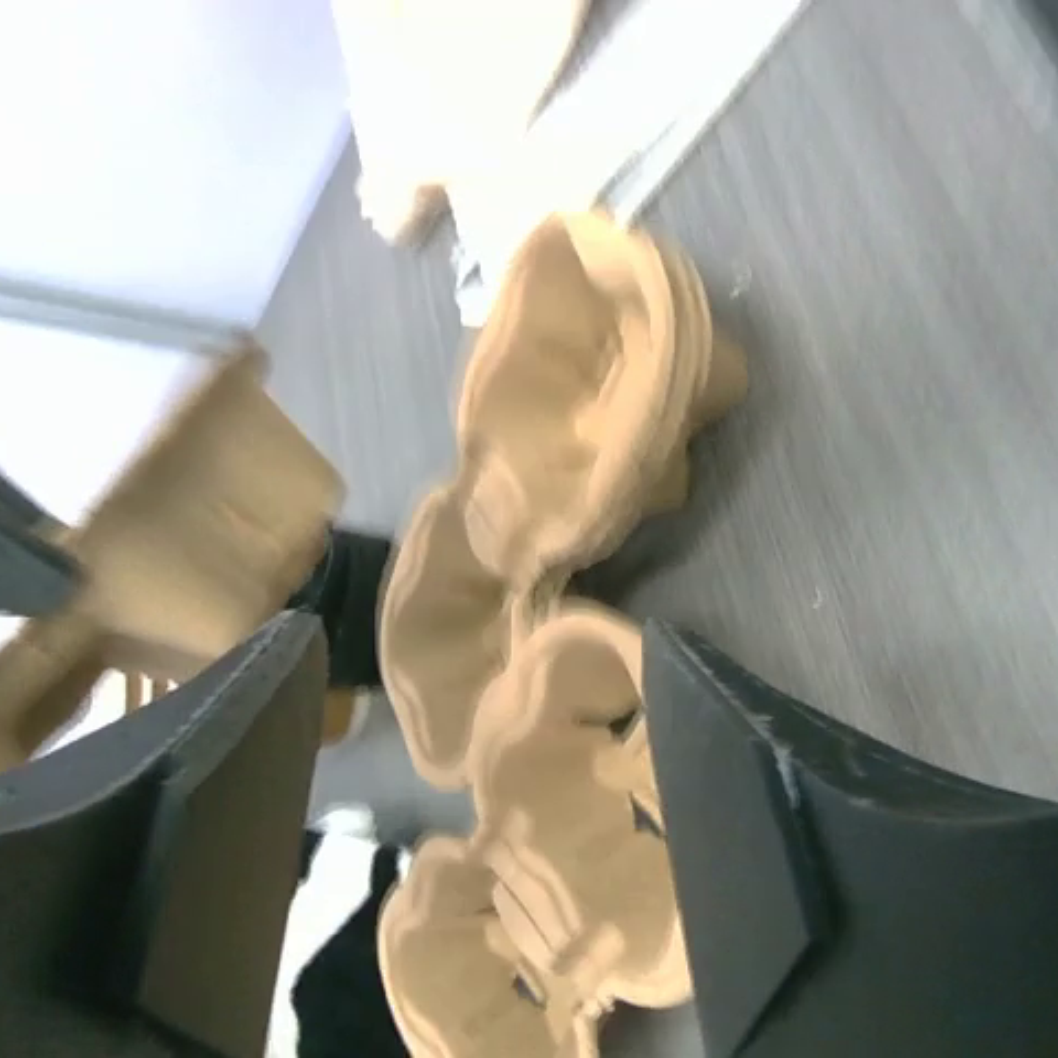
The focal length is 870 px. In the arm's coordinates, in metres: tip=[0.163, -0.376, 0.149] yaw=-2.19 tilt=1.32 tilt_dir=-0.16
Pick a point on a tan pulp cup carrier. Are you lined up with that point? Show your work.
Tan pulp cup carrier: pixel (541, 920)
Where the gripper would land if it went straight down: (956, 653)
Error right in the image ~ -0.122 m
Error up in the image ~ -0.082 m
Image right, in the arm's axes = (cos(yaw), sin(yaw)) = (cos(-2.19), sin(-2.19)) = (-0.580, -0.814)
Image up, in the arm's axes = (-sin(yaw), cos(yaw)) = (0.814, -0.580)
Move = error right * image right + error up * image up = -0.122 * (-0.580, -0.814) + (-0.082) * (0.814, -0.580) = (0.004, 0.147) m
Goal = tip + move = (0.163, -0.376) + (0.004, 0.147) = (0.167, -0.229) m
Distance to move = sqrt(0.004**2 + 0.147**2) = 0.147 m
Lined up (within 0.02 m)? 0.147 >= 0.02, so no
